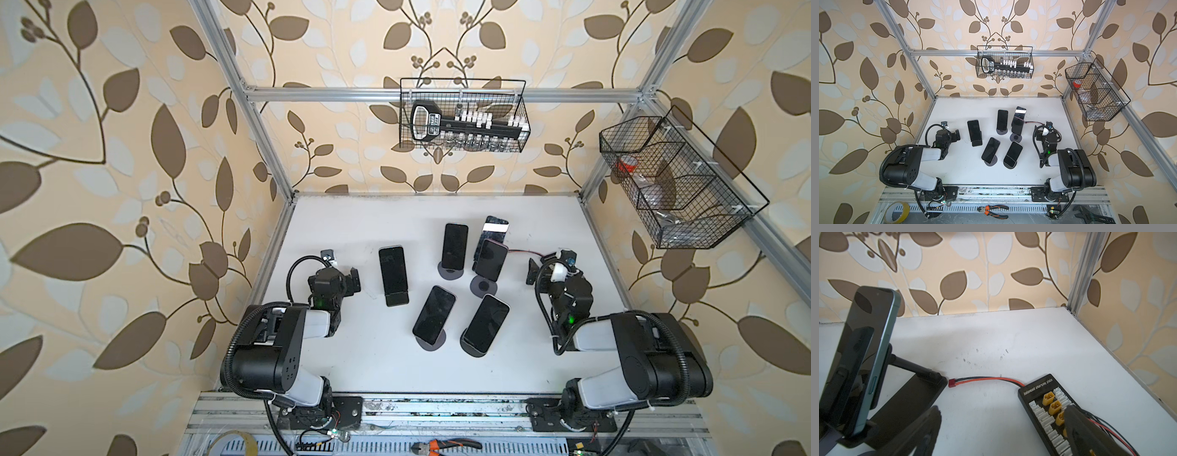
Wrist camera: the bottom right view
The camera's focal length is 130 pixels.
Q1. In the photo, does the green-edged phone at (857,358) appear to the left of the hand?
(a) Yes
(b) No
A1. a

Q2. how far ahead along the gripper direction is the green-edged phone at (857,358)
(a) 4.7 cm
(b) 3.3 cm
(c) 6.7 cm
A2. a

